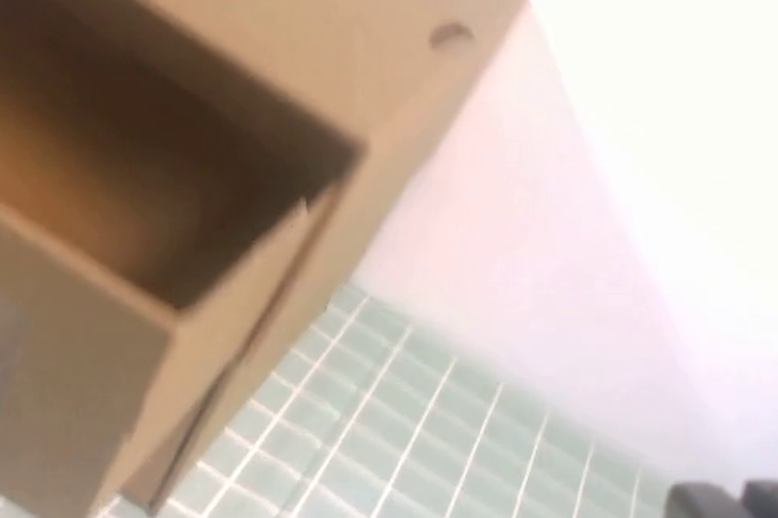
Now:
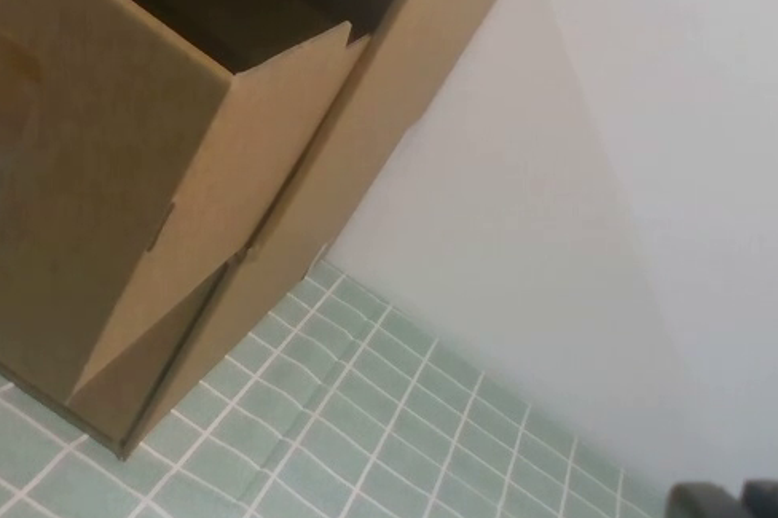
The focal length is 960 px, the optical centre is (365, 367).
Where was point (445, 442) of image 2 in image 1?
[460, 462]
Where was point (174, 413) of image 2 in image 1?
[200, 465]
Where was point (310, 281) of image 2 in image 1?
[332, 309]
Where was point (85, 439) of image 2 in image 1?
[118, 501]
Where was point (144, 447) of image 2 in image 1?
[171, 502]
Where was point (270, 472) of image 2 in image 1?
[288, 514]
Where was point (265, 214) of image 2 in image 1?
[256, 319]
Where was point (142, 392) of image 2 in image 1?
[164, 464]
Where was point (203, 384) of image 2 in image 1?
[227, 432]
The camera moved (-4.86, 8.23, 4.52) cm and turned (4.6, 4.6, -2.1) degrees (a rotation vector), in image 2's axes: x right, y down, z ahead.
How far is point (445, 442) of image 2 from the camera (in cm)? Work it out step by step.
Same point in image 1: (460, 462)
Lens distortion: small
Corrected for the turn = (460, 462) rotated by (-4.6, -4.6, 2.1) degrees = (378, 542)
Shift in y = 542 - 442 = 100 px
Pixels from centre = 542 - 367 = 175 px
Depth = (focal length * move down - pixels from centre * move ahead) / shift = (960 * 8.23 - 175 * 4.52) / 100 = (7900.8 - 791) / 100 = 7109.8 / 100 = 71.1 cm
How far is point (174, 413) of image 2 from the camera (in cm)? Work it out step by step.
Same point in image 1: (200, 465)
Lens distortion: small
Corrected for the turn = (200, 465) rotated by (-4.6, -4.6, 2.1) degrees = (112, 538)
Shift in y = 538 - 413 = 125 px
Pixels from centre = 538 - 367 = 171 px
Depth = (focal length * move down - pixels from centre * move ahead) / shift = (960 * 8.23 - 171 * 4.52) / 125 = (7900.8 - 772.92) / 125 = 7127.88 / 125 = 57.0 cm
